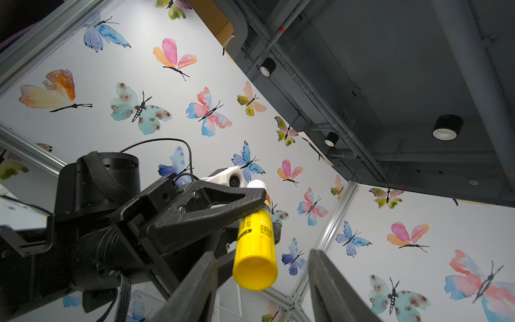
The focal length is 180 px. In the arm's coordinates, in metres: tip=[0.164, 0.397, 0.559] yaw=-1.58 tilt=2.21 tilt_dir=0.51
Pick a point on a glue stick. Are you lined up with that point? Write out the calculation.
Glue stick: at (256, 251)
Where the gripper would land if it went straight down: (260, 262)
Gap right in the picture ≈ -0.004 m
Gap up in the picture ≈ -0.006 m, ignoring height (the point only appears above the landing spot because of the viewpoint)
Picture right, in the arm's axes = (cos(yaw), sin(yaw)) = (cos(-1.58), sin(-1.58)) = (-0.009, -1.000)
Picture up, in the arm's axes = (-sin(yaw), cos(yaw)) = (1.000, -0.009)
Move = gap right × picture right + gap up × picture up = -0.004 × (-0.009, -1.000) + (-0.006) × (1.000, -0.009) = (-0.006, 0.004) m
New position = tip + move = (0.164, 0.397) + (-0.006, 0.004) = (0.158, 0.401) m
Distance to move = √((-0.006)² + 0.004²) = 0.007 m
Lined up (within 0.02 m)? 0.007 < 0.02, so yes
